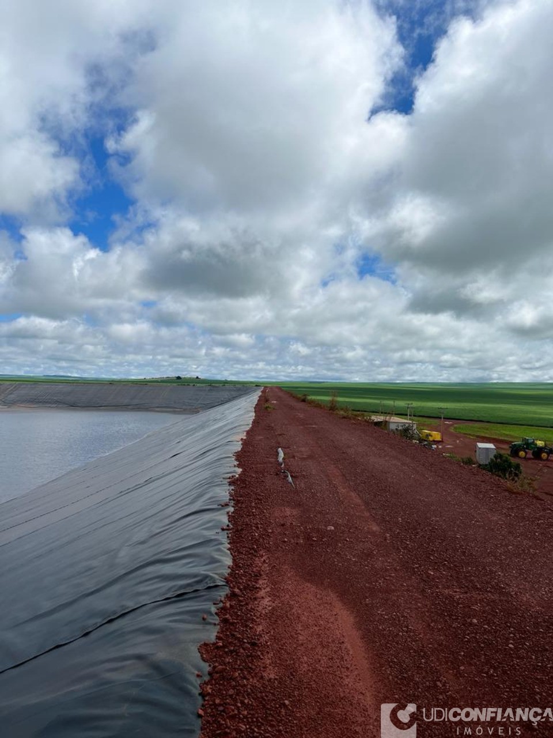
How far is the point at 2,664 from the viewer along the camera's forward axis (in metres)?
5.27

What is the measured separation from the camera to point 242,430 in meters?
20.1

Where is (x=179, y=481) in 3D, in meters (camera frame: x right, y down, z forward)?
(-2.79, 3.24, 11.87)

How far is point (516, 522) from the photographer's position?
7949mm

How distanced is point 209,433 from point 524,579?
18.4m

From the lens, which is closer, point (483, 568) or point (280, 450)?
point (483, 568)

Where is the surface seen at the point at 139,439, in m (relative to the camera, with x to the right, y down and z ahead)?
(-11.84, 6.10, 35.66)

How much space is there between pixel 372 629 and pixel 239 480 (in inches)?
233

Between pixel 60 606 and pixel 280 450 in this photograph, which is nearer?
pixel 60 606

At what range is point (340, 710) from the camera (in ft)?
10.7

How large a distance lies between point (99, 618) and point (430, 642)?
3.98 m

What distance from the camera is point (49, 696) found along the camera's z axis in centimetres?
388

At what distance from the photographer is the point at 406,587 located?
5.16 metres

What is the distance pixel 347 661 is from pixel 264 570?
187cm

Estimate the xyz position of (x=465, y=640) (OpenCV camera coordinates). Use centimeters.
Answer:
(189, 271, 411)

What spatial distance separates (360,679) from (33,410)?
87.3 m

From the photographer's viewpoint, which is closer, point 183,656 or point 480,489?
point 183,656

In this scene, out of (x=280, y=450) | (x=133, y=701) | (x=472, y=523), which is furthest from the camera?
(x=280, y=450)

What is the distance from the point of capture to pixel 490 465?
20.6 m

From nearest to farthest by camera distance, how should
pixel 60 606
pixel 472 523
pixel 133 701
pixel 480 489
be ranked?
pixel 133 701, pixel 60 606, pixel 472 523, pixel 480 489

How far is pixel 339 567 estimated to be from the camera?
18.9ft

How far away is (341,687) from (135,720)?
5.47 feet

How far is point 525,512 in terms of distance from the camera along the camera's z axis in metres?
8.59
